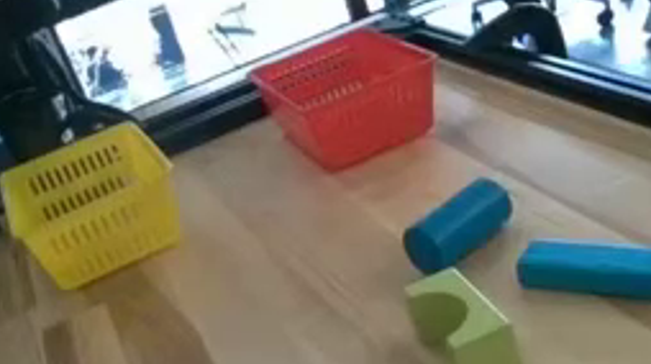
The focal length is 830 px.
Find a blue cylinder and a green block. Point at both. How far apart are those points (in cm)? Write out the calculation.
Blue cylinder: at (467, 219), depth ≈ 46.6 cm
Green block: at (457, 316), depth ≈ 39.7 cm
Difference across the image ≈ 5.4 cm
Depth difference = 46.6 - 39.7 = 6.9 cm
Total distance = √(difference across the image² + depth difference²) = √(5.4² + 6.9²) = 8.8 cm
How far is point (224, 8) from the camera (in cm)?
360.3
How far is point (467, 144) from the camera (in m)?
0.61
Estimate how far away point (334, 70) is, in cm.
73.6
